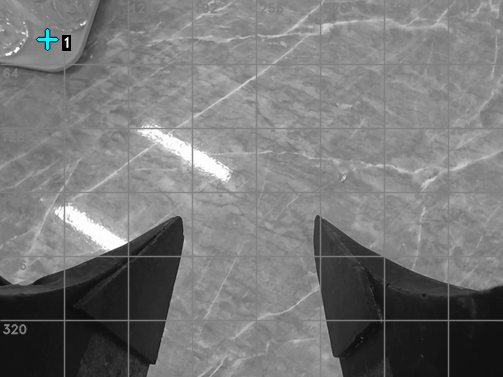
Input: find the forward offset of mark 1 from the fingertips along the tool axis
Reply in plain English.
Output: It's 29.1 cm.
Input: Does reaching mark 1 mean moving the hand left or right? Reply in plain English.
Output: Going by the photo, left.
